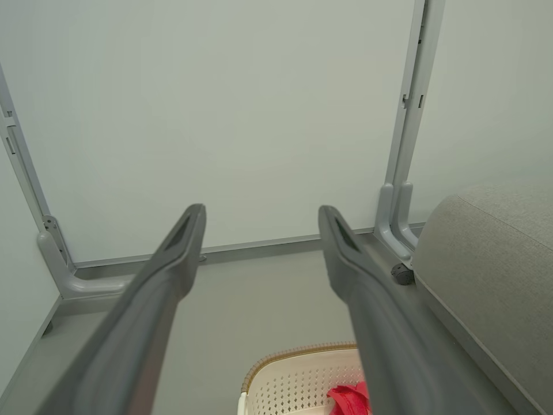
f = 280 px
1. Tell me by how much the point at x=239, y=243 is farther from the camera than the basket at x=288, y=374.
about 37.5 cm
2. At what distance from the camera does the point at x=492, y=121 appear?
about 85.5 cm
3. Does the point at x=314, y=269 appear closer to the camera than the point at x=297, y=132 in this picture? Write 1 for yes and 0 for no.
0
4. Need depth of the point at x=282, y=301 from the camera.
about 74.9 cm
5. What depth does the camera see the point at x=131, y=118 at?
about 61.5 cm
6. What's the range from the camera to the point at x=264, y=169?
about 75.4 cm
